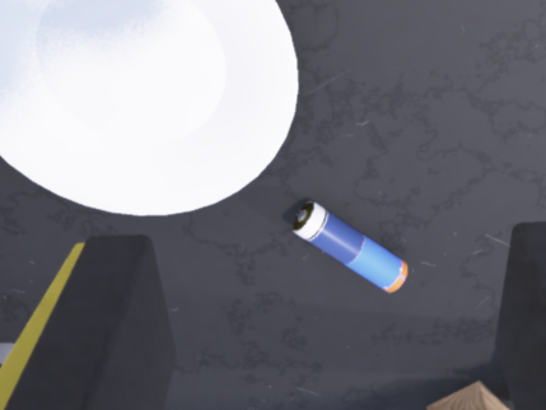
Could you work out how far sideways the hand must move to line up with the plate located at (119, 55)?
Close to 0.091 m to the left.
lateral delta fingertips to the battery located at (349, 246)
That's 0.010 m to the right.
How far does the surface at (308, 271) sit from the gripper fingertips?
The fingertips are 0.265 m from the surface at (308, 271).
